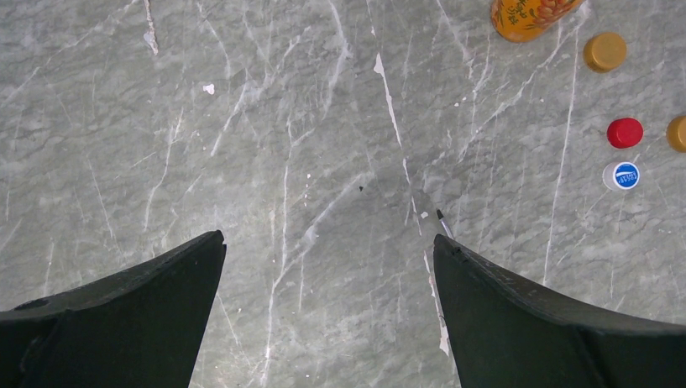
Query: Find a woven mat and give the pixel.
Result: I can't answer that: there isn't a woven mat in the photo.
Query: Depth of the point at x=100, y=381 from the viewer? Answer in m. Use a full sentence.
Result: The z-distance from the camera to the point at x=100, y=381 is 0.075 meters.
Query: Does this frame include the caps? Yes or no?
Result: yes
